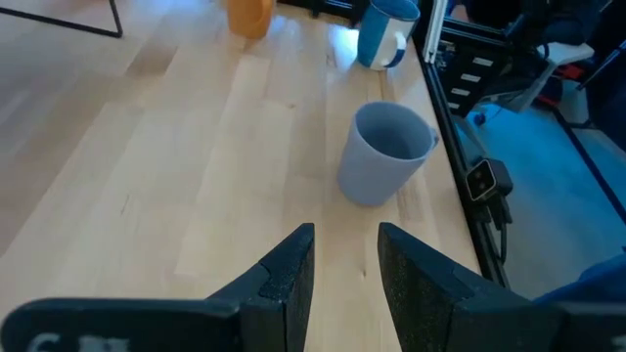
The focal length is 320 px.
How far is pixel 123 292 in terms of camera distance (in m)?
0.275

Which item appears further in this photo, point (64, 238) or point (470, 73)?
point (470, 73)

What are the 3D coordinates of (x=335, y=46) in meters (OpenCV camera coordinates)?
(0.038, -0.254, 0.601)

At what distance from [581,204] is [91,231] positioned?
241.4cm

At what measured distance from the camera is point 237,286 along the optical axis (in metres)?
0.063

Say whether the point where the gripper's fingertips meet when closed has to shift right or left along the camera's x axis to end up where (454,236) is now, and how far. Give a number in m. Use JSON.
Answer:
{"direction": "right", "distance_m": 0.163}

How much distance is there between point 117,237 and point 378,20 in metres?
0.469

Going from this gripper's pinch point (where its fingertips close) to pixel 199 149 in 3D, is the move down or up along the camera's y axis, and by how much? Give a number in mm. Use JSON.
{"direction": "up", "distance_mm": 56}

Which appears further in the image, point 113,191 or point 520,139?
point 520,139

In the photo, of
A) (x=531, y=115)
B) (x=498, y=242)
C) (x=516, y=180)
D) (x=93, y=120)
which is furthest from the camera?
(x=531, y=115)

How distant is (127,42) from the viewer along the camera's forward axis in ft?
1.556

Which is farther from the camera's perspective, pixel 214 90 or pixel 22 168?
pixel 214 90

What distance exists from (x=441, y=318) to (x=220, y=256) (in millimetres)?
281

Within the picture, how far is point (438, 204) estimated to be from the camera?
16.55 inches

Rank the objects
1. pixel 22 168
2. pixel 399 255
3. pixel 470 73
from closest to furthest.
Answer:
pixel 399 255 → pixel 22 168 → pixel 470 73

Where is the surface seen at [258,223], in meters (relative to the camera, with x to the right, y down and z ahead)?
(-0.062, 0.048, 0.344)

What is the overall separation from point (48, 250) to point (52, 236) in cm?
1.5

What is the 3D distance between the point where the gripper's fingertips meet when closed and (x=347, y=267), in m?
0.240

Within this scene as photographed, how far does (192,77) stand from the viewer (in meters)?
0.460

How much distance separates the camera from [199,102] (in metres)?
0.433

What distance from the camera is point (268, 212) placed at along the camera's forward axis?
354 millimetres

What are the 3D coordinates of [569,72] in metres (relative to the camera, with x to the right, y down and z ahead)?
(2.191, -0.922, 2.701)

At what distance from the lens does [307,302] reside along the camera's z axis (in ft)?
0.290

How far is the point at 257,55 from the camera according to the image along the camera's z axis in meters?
0.527

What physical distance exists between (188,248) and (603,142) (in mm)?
3147

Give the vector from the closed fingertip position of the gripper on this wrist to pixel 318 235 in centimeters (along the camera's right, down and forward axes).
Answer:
(-0.7, 4.3, 24.3)

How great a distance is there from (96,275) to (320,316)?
205 millimetres
